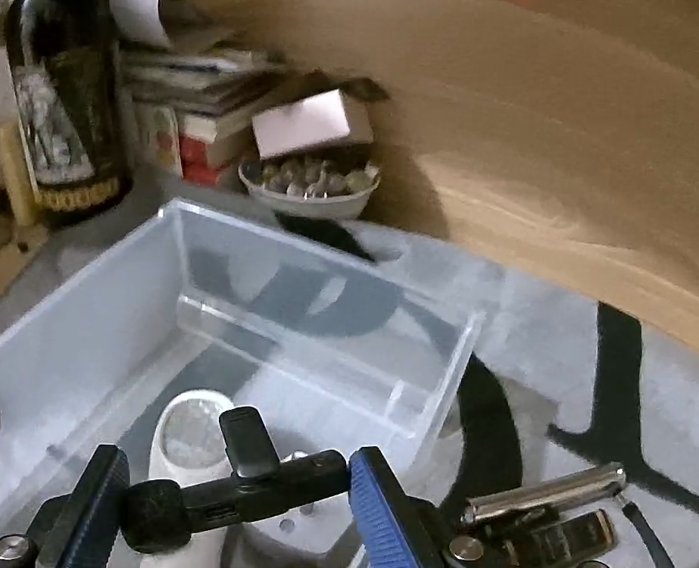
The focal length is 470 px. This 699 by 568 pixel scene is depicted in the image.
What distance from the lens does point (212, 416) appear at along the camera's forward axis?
177 millimetres

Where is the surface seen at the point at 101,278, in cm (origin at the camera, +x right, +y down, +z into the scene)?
(-11.1, -0.5, 18.9)

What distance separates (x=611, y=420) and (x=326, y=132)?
0.267m

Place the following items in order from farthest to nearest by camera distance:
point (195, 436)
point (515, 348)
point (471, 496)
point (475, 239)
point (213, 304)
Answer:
point (475, 239) → point (515, 348) → point (213, 304) → point (471, 496) → point (195, 436)

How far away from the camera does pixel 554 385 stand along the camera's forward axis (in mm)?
269

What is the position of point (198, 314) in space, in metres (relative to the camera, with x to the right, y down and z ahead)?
(-0.086, 0.017, 0.257)

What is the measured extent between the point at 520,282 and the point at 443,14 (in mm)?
206

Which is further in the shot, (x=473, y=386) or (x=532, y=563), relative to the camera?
(x=473, y=386)

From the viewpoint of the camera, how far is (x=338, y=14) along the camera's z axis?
0.336 metres

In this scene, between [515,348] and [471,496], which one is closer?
[471,496]

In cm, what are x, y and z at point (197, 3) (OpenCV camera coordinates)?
(-12.2, -26.8, 36.5)

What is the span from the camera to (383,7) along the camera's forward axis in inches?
12.63

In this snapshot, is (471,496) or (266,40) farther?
(266,40)

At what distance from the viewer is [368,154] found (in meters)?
0.387

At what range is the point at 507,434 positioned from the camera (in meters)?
0.237

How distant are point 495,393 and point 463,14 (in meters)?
0.264

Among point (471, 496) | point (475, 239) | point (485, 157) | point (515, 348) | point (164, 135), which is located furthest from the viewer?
point (475, 239)

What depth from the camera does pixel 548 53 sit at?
0.294 m

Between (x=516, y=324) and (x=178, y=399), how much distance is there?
8.81 inches

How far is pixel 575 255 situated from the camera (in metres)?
0.365

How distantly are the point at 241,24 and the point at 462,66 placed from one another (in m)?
0.192

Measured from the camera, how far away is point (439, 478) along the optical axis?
8.30 inches

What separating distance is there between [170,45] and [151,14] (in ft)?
0.119
